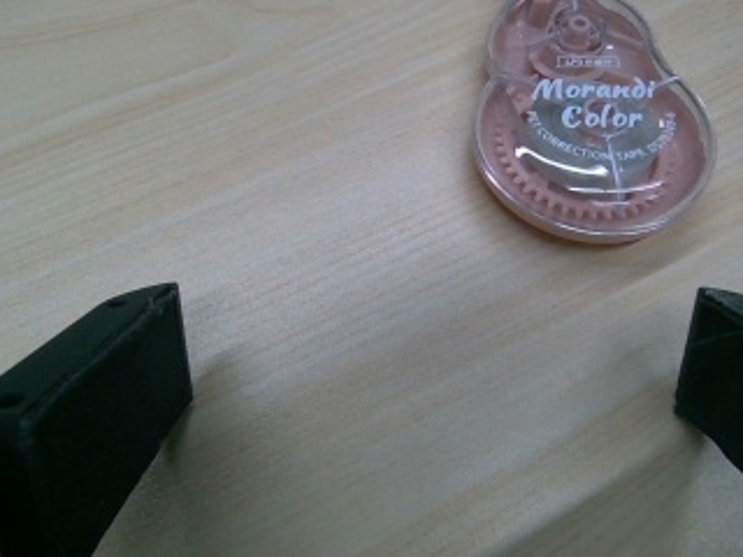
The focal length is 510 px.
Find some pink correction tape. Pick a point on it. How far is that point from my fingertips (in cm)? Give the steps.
Where the fingertips would meet: pixel (430, 312), depth ≈ 11.4 cm
Pink correction tape: pixel (597, 142), depth ≈ 10.4 cm
Forward = object depth - fingertip depth = 10.4 - 11.4 = -1.0 cm
Right of the fingertips ≈ 3.4 cm
Down from the fingertips ≈ -3.6 cm
Straight-line distance = sqrt(forward^2 + right^2 + down^2) = sqrt((-1.0)^2 + 3.4^2 + (-3.6)^2) = 5.1 cm
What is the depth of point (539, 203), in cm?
10.7
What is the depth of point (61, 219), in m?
0.117
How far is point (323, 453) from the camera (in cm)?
9.3
